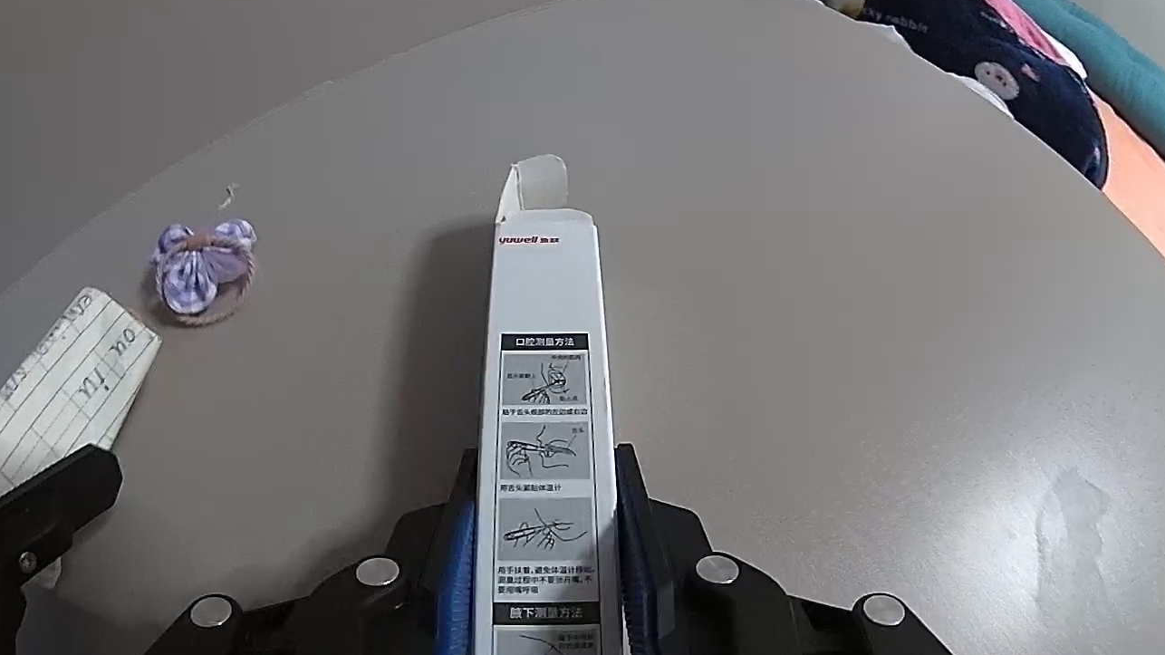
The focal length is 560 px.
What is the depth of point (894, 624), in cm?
6.1
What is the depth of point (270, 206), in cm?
19.3
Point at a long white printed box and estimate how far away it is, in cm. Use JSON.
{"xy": [545, 582], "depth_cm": 9.1}
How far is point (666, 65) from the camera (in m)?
0.24
